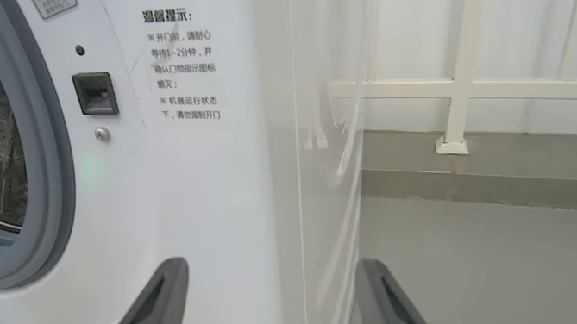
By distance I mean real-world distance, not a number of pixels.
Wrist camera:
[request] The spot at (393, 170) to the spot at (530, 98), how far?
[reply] approx. 35.8cm
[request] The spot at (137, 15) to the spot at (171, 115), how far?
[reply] approx. 4.4cm
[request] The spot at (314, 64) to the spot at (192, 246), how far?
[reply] approx. 13.5cm
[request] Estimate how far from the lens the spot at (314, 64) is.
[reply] approx. 27.8cm
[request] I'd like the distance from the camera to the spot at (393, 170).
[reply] approx. 106.8cm
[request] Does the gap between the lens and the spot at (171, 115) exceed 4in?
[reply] yes
